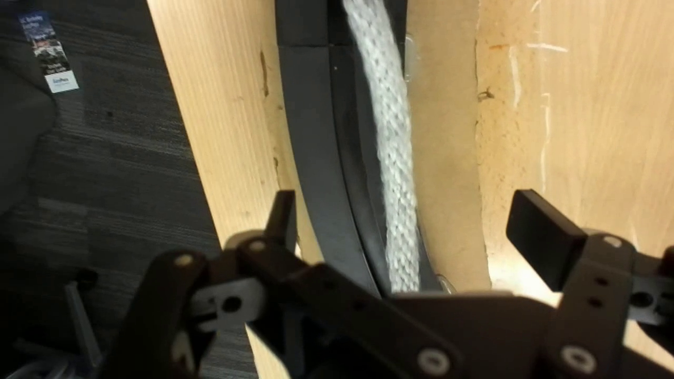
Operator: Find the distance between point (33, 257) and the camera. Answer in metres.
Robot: 1.429 m
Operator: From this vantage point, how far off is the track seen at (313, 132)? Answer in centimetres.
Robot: 20.9 cm
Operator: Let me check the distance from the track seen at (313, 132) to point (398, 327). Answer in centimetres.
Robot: 14.6 cm
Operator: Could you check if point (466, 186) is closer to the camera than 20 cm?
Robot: no
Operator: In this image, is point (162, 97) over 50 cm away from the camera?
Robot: yes
